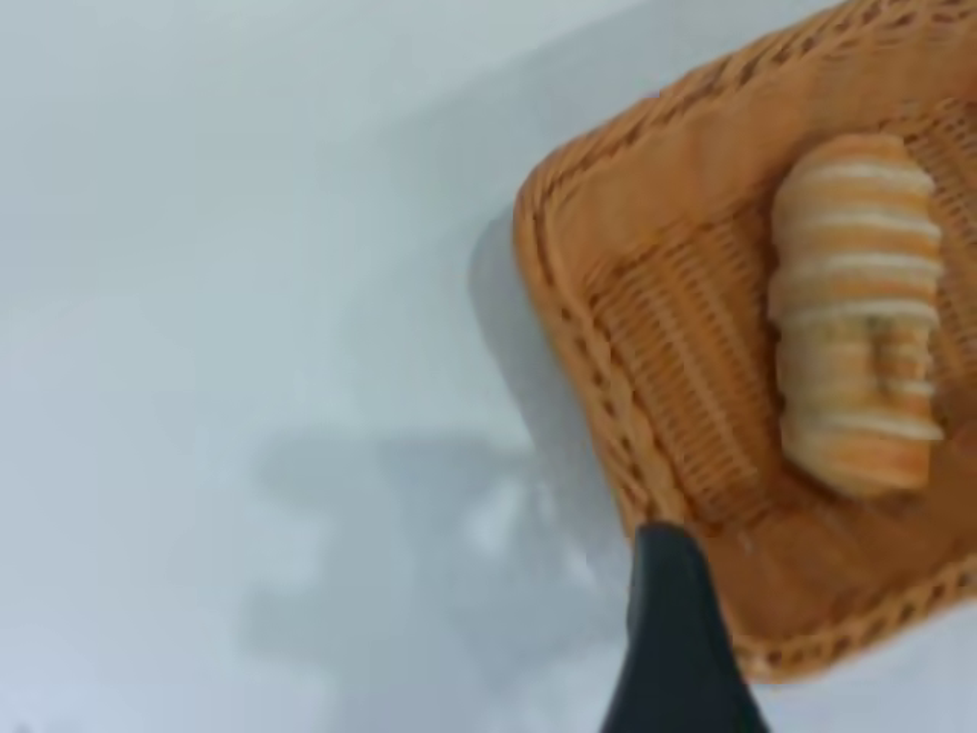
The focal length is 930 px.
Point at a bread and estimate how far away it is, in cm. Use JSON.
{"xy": [854, 315], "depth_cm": 35.8}
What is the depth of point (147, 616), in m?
0.374
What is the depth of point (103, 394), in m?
0.381
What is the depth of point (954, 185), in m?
0.410
